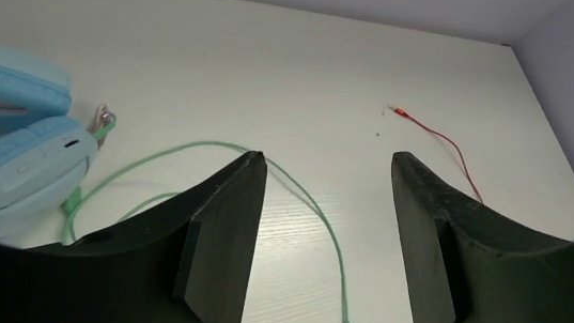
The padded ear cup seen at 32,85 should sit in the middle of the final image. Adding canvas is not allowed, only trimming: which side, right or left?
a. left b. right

b.

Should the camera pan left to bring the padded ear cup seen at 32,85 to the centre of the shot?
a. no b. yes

b.

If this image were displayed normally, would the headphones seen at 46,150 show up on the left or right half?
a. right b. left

b.

